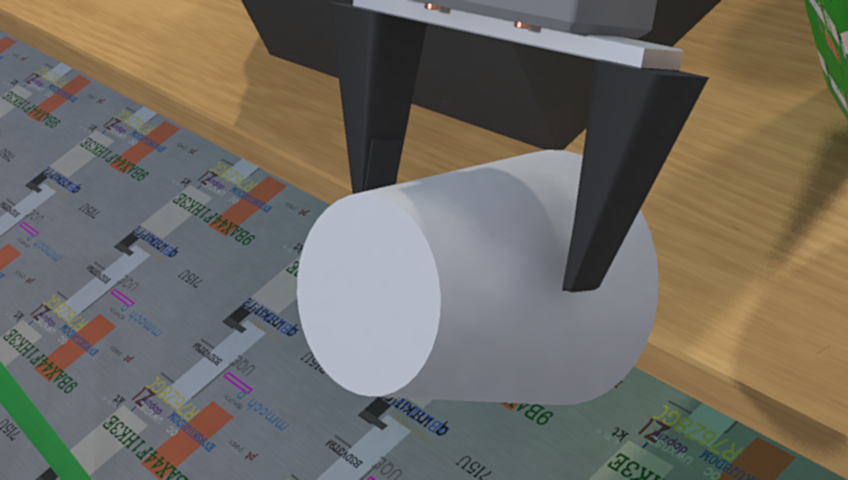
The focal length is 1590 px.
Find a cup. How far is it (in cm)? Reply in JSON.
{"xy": [472, 289], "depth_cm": 42.7}
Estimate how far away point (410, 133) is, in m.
0.871
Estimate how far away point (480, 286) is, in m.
0.429
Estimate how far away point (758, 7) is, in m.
0.836
